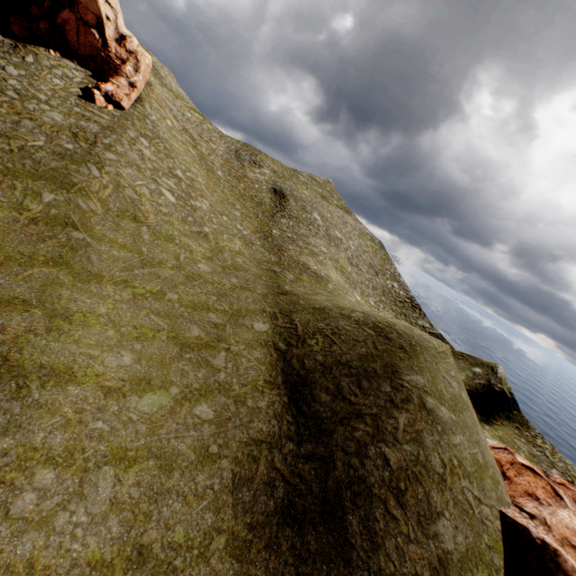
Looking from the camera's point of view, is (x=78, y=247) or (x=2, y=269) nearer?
(x=2, y=269)

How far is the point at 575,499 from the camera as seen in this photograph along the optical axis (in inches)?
780

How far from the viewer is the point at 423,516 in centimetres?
1348

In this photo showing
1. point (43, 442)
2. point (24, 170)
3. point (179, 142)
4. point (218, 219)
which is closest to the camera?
point (43, 442)

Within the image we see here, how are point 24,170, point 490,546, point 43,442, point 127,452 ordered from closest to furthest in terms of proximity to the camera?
point 43,442
point 127,452
point 490,546
point 24,170

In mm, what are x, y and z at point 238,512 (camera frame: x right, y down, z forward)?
(-2085, 9545, 12242)

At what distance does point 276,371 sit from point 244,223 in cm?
2080

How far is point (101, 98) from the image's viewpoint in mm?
26344

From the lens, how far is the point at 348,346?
18.9m

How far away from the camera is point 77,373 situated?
496 inches

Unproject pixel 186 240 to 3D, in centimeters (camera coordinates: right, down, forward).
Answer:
(-832, -388, 2366)

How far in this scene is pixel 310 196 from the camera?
53.2 m

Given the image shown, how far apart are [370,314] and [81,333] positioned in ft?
60.6

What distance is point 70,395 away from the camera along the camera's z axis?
12.0 m

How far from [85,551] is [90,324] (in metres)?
8.92

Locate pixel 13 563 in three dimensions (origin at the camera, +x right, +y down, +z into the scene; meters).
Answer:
(-8.35, 8.37, 8.74)

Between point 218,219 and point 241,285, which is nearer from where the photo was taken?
point 241,285

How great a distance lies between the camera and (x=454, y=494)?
1459 cm

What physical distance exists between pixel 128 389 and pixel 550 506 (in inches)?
1013

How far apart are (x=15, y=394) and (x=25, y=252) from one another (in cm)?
788

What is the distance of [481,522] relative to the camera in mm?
14961

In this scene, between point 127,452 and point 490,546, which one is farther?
point 490,546

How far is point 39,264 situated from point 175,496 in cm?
1328
